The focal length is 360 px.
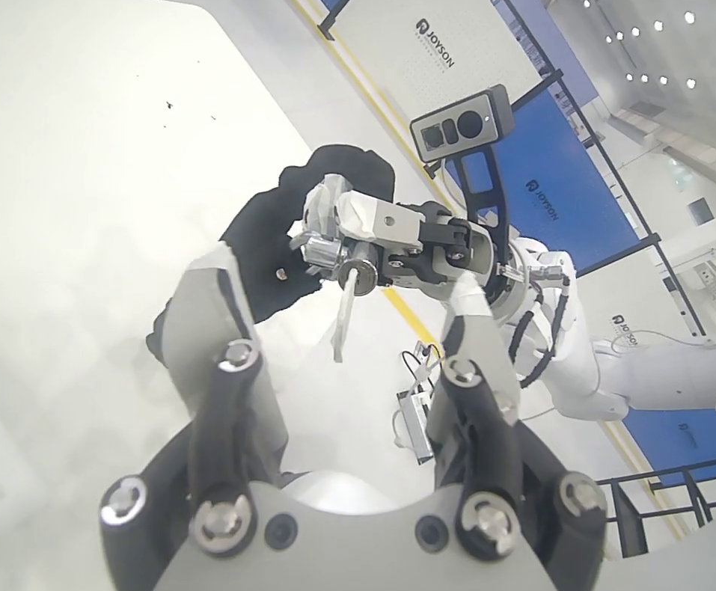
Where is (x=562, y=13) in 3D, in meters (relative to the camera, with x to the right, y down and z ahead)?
(2.719, -3.742, 4.411)

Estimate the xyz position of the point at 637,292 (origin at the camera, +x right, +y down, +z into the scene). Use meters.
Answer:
(2.390, -0.020, 2.963)

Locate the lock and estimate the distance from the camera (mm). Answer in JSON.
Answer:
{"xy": [331, 254], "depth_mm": 182}

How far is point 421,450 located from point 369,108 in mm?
2581

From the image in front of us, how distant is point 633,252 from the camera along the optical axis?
9.263 feet

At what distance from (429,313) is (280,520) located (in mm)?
2061

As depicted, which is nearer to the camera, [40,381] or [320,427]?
[40,381]

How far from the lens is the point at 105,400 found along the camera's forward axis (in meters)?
0.309

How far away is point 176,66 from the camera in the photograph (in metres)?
0.534

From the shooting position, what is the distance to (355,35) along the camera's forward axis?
2.761 meters

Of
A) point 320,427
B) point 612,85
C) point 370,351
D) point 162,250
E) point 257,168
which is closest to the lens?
point 162,250

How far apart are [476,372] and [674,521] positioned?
18.744 feet

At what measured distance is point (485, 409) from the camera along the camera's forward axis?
0.083 m

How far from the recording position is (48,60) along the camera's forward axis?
1.254 ft

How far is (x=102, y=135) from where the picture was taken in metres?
0.402

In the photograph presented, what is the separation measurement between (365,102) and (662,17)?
433.9 centimetres

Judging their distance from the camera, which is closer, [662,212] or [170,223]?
[170,223]

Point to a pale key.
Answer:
(343, 319)

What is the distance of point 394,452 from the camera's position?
1394mm
